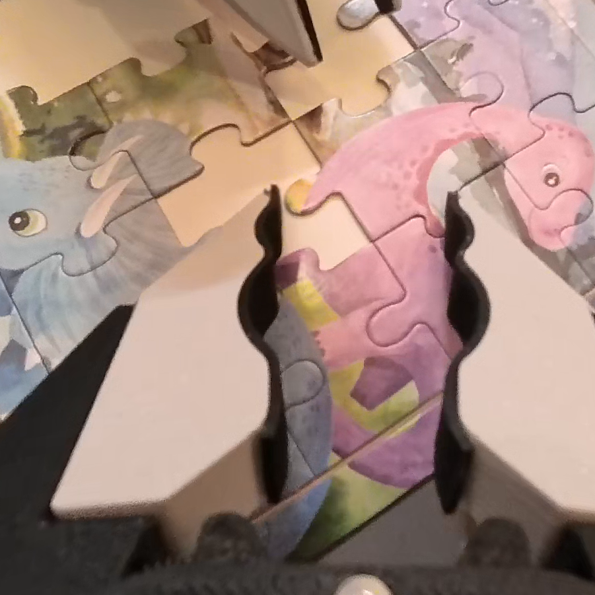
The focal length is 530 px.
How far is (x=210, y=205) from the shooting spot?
16.1cm

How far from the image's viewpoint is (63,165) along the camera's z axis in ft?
0.550

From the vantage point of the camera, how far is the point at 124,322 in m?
0.095

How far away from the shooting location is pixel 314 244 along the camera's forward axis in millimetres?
155

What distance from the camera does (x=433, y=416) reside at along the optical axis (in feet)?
0.474

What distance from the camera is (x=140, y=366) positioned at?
8.7cm

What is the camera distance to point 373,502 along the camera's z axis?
14.3 centimetres

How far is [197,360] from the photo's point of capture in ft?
0.283

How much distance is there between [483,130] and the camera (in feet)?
0.507
